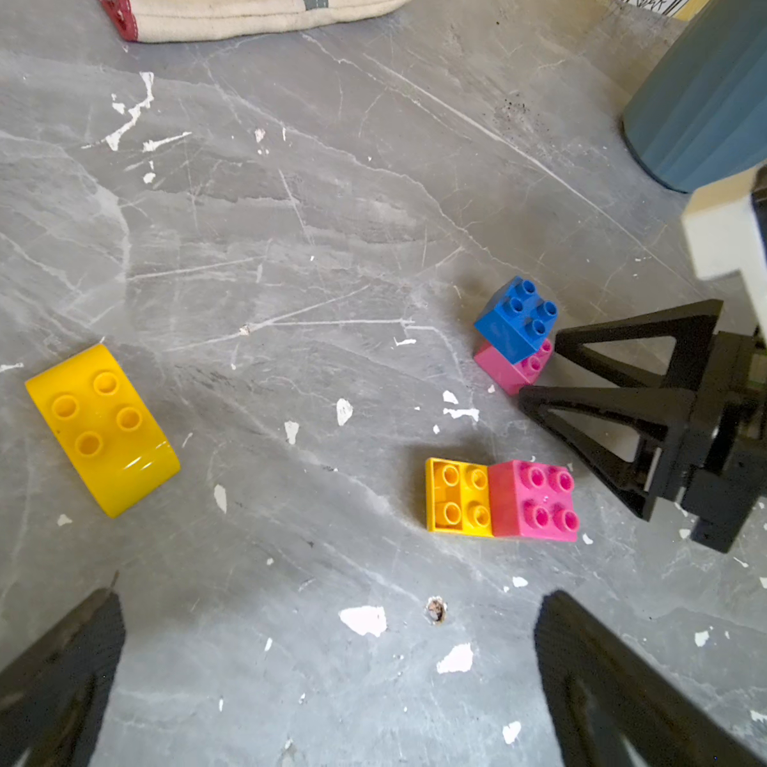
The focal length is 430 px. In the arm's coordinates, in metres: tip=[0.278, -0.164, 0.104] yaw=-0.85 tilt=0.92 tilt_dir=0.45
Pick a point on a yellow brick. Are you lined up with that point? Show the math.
Yellow brick: at (101, 427)
Spot straight below the gripper: (246, 591)
Error right in the picture ≈ -0.063 m
Error up in the picture ≈ 0.055 m
Picture right, in the arm's axes = (cos(yaw), sin(yaw)) = (cos(-0.85), sin(-0.85)) = (0.660, -0.751)
Picture up, in the arm's axes = (-sin(yaw), cos(yaw)) = (0.751, 0.660)
Move = error right × picture right + error up × picture up = -0.063 × (0.660, -0.751) + 0.055 × (0.751, 0.660) = (0.000, 0.084) m
New position = tip + move = (0.278, -0.164) + (0.000, 0.084) = (0.278, -0.080) m
Length of the move = √(0.000² + 0.084²) = 0.084 m
Lined up (within 0.02 m)? 0.084 ≥ 0.02, so no
